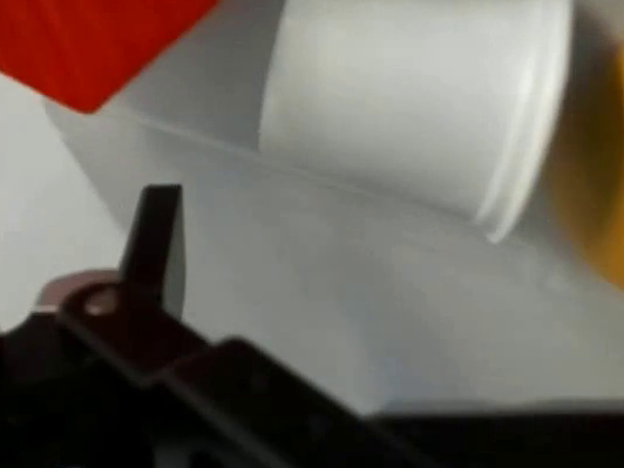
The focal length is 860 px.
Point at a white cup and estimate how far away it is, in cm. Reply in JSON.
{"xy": [421, 55], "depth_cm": 13.9}
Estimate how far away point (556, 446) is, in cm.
9.1
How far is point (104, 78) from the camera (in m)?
0.140
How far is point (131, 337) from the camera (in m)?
0.107
